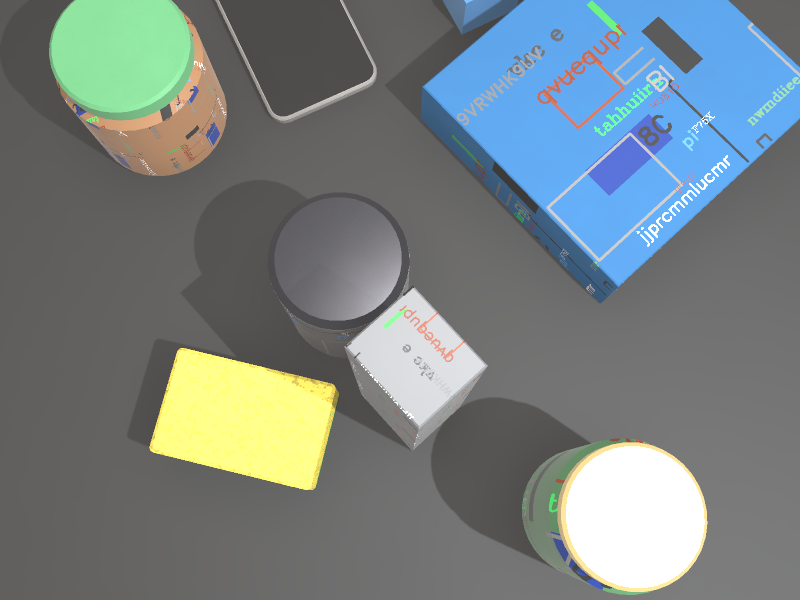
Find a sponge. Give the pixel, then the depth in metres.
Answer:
(245,419), 0.546 metres

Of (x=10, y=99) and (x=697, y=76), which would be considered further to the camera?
(x=10, y=99)

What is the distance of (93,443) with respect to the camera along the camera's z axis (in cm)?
58.4

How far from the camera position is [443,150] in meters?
0.622

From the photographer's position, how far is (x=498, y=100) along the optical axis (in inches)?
22.63

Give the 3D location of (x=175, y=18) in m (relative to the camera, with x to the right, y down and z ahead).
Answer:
(-0.124, -0.156, 0.529)

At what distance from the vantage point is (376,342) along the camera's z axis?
0.400m

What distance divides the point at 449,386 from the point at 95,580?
0.295 meters

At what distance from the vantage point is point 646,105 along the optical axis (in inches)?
22.61

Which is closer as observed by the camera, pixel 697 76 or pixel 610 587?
pixel 610 587

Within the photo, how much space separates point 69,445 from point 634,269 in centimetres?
35.5

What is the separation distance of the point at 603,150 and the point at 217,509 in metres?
0.316

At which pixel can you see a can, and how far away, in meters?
[337, 267], 0.493 meters

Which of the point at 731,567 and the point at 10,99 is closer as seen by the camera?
the point at 731,567

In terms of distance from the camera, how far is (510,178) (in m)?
0.568

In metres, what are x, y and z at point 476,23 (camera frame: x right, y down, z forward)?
(0.051, -0.183, 0.633)

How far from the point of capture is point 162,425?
54.5 centimetres

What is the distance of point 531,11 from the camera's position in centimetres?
58.7

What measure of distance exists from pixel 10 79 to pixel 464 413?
1.213 ft
